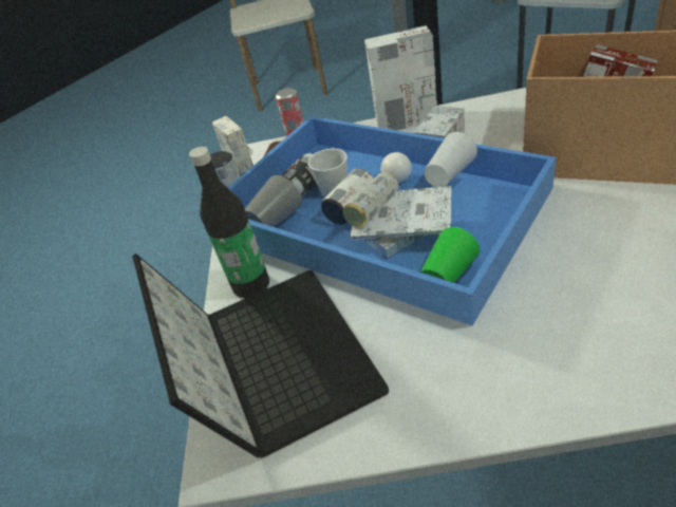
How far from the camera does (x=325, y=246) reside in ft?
3.30

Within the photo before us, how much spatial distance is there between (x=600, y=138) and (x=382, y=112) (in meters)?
0.51

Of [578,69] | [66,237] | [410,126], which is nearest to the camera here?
[578,69]

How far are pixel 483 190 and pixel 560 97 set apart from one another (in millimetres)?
231

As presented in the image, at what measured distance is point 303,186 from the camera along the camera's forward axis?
4.003 feet

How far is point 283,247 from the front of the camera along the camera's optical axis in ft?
3.55

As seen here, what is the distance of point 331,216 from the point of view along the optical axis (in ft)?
3.78

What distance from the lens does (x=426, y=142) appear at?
4.009 feet

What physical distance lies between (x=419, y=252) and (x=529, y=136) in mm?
332

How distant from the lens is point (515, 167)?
3.722 ft

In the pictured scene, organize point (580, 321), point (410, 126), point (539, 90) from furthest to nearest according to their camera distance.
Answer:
point (410, 126) → point (539, 90) → point (580, 321)

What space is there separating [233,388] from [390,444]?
0.26 metres

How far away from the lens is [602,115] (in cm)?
103.4

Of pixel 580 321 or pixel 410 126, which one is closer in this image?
pixel 580 321

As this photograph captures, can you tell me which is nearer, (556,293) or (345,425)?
(345,425)

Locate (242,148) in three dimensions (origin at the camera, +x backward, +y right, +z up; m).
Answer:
(-1.252, -0.216, 0.237)

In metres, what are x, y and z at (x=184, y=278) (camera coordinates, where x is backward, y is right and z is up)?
(-2.189, -0.606, -0.098)

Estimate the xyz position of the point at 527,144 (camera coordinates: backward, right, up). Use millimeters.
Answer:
(-1126, 384, 222)

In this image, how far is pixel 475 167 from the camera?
119.1 centimetres

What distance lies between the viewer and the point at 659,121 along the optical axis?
100.6cm

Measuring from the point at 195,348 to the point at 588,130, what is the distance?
82.2 centimetres

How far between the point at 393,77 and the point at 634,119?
0.54 m
